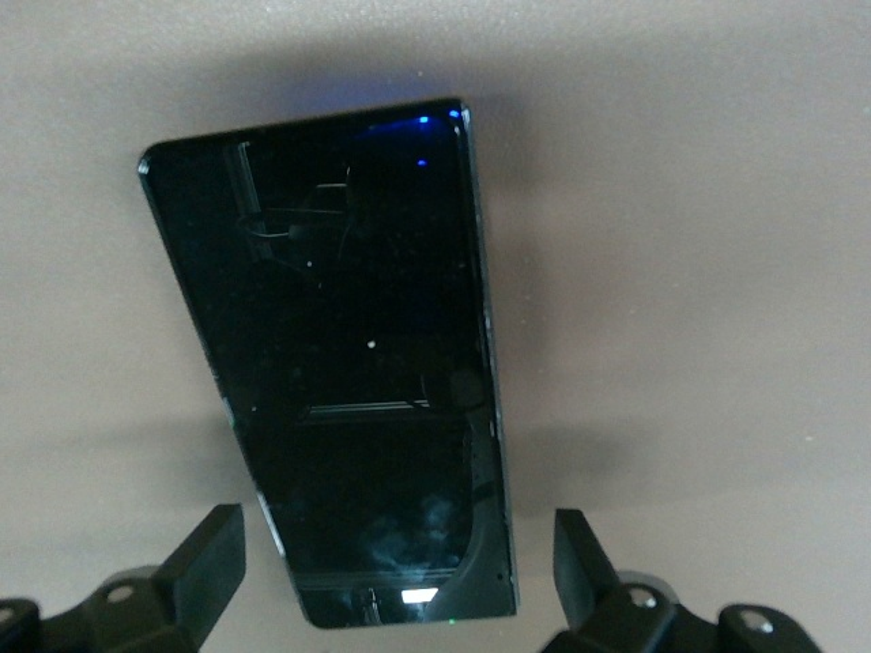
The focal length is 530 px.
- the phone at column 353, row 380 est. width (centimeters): 6.7
